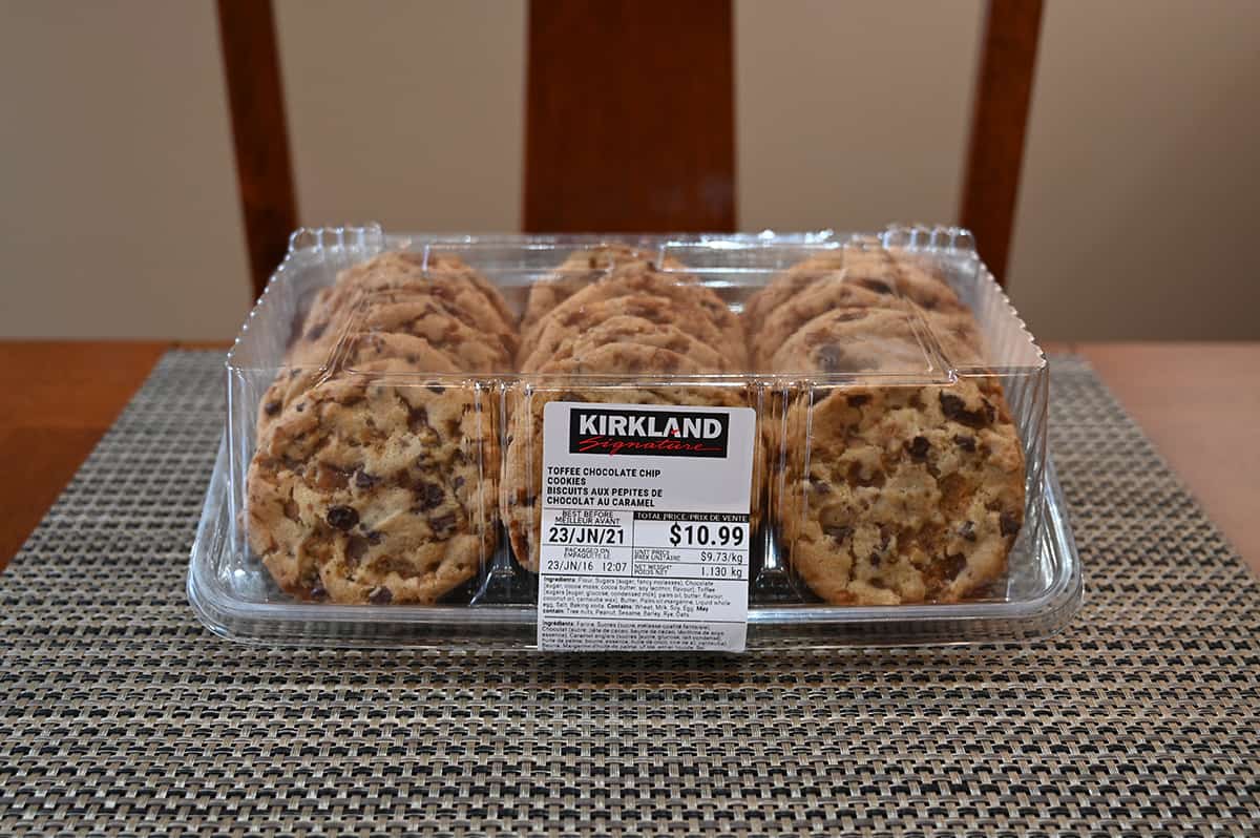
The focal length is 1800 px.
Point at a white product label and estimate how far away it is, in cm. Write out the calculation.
Position in the image: (644, 525)
Edges: (636, 647), (651, 404)
Size in pixels = sqrt((651 - 636)**2 + (647 - 404)**2) = 243 px
Actual size ~ 8.1 cm
Depth = focal length * actual size / size in pixels = 1800 * 8.1 / 243 = 60.0 cm
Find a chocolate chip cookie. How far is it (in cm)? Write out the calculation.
Position in the image: (376, 487)
Edges: (250, 543), (497, 437)
Size in pixels = sqrt((497 - 250)**2 + (543 - 437)**2) = 269 px
Actual size ~ 9.3 cm
Depth = focal length * actual size / size in pixels = 1800 * 9.3 / 269 = 62.2 cm
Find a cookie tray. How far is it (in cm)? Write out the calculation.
Position in the image: (516, 628)
Edges: (188, 596), (1076, 603)
Size in pixels = sqrt((1076 - 188)**2 + (603 - 596)**2) = 888 px
Actual size ~ 30.6 cm
Depth = focal length * actual size / size in pixels = 1800 * 30.6 / 888 = 62.0 cm
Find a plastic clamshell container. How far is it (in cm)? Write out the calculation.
Position in the image: (774, 402)
Edges: (219, 453), (1045, 440)
Size in pixels = sqrt((1045 - 219)**2 + (453 - 440)**2) = 826 px
Actual size ~ 28.9 cm
Depth = focal length * actual size / size in pixels = 1800 * 28.9 / 826 = 63.0 cm
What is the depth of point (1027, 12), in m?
0.83
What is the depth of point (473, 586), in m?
0.63
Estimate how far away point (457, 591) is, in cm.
62.6
